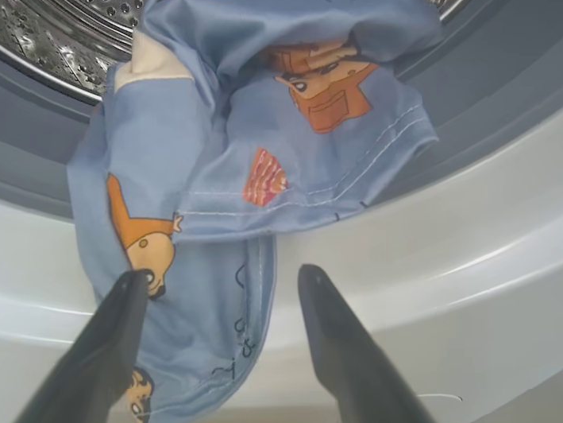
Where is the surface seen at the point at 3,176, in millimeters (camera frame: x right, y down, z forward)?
(-119, -15, 156)

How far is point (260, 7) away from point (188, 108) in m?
0.055

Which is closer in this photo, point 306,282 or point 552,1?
point 306,282

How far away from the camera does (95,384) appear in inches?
2.67

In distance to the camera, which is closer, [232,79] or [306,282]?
[306,282]

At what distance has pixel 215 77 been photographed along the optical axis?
0.582ft

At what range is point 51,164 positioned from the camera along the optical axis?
0.159 metres

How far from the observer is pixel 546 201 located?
196mm

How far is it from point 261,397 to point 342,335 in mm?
244

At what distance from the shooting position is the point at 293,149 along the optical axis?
15.0 cm

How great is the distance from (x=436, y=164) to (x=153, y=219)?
0.117 m

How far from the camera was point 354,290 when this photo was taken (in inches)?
9.18

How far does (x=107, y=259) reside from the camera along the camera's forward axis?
15.8cm

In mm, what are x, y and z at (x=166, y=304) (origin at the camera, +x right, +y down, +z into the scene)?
(-47, 38, 153)

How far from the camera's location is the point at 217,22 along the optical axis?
0.171 metres

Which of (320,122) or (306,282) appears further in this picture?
(320,122)

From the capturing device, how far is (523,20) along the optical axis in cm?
17.1

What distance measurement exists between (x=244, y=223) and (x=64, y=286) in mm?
135

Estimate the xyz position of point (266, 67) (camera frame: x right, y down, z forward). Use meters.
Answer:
(-0.007, -0.065, 0.183)

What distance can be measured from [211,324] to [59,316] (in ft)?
0.372

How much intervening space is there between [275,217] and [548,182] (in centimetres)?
13.2
